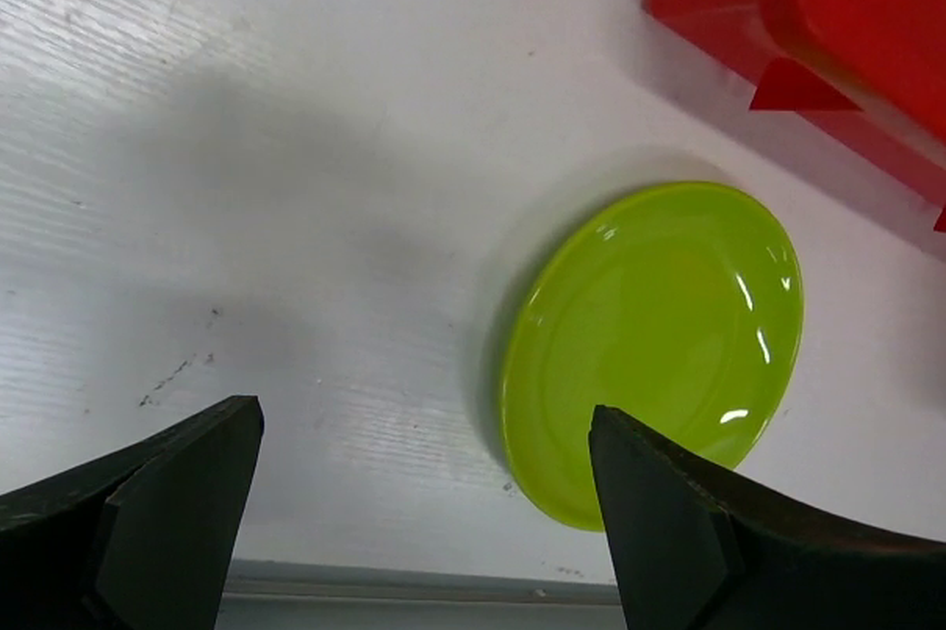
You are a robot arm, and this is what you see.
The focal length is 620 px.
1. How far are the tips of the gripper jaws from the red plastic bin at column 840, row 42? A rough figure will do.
138 mm
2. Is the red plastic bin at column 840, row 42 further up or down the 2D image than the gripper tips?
up
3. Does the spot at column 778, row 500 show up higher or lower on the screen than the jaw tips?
lower
